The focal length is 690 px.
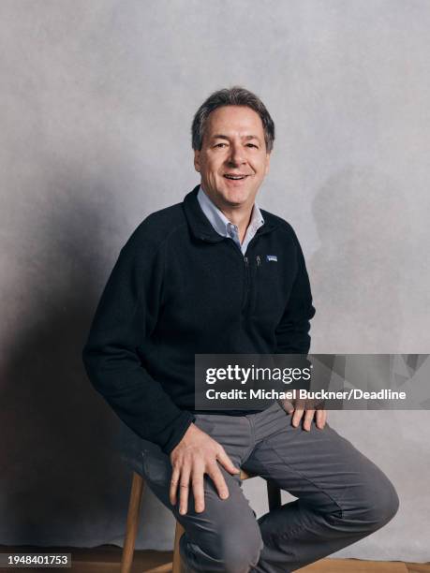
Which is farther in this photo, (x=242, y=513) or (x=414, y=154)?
(x=414, y=154)

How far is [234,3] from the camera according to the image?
2021 millimetres

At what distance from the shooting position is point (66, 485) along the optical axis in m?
2.19

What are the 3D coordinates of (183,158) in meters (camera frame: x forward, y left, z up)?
(2.07, 0.10, 0.38)

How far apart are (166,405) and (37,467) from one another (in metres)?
0.92

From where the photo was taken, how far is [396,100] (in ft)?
6.68

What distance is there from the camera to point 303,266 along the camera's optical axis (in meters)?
1.83

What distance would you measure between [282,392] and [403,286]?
1.94ft

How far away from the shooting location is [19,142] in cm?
208

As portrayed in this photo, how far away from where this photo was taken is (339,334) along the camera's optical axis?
2.12 m

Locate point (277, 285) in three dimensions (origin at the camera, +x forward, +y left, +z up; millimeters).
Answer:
(1704, -154, 3)

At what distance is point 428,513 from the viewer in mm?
2178

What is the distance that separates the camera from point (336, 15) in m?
2.02

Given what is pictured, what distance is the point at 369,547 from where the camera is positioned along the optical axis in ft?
7.18

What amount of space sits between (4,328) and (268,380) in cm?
89

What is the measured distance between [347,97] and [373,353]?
77 centimetres

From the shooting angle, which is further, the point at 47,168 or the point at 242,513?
the point at 47,168

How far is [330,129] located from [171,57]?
0.51m

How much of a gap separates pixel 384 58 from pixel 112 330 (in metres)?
1.18

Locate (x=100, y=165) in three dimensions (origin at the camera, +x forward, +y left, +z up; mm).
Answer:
(2070, 341, 362)

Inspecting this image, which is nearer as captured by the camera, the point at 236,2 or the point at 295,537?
the point at 295,537
